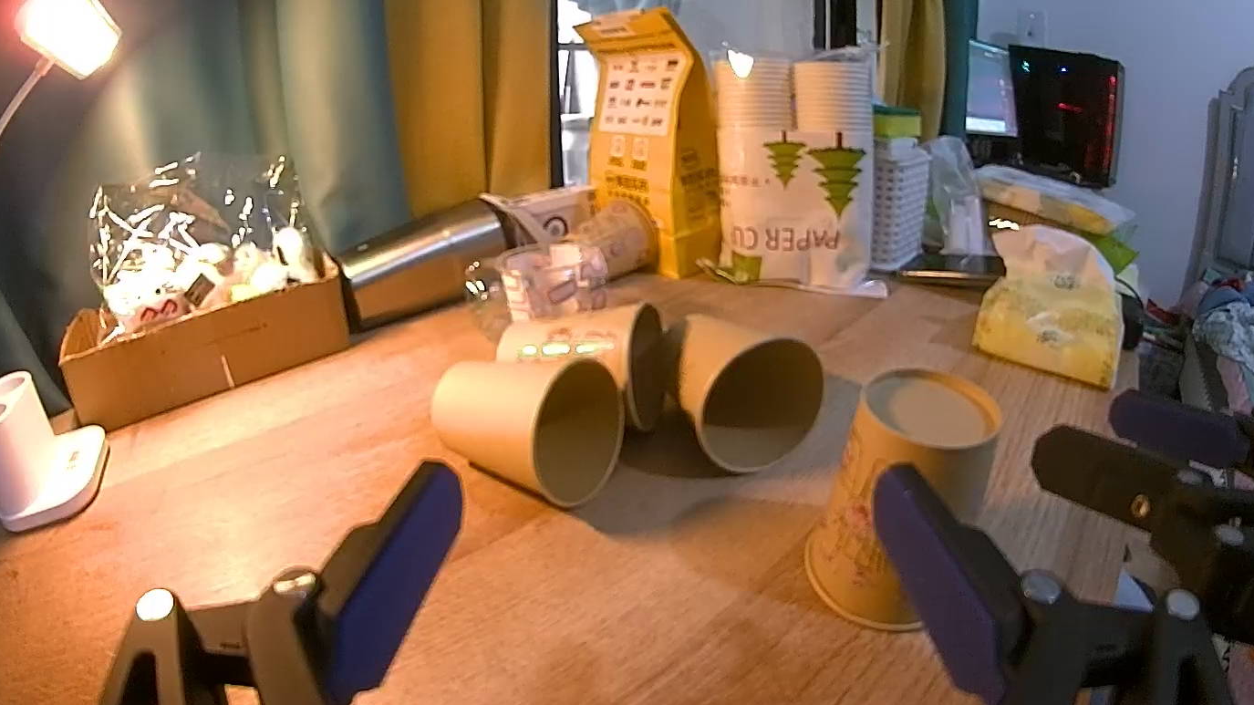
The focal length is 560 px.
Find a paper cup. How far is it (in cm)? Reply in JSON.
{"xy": [532, 428], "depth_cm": 22.1}
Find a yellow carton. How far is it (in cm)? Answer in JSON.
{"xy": [654, 135], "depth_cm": 50.5}
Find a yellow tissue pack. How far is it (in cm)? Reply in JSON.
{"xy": [1054, 316], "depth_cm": 33.9}
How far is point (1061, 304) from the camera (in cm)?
33.8
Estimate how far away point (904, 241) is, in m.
0.53
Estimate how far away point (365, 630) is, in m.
0.07
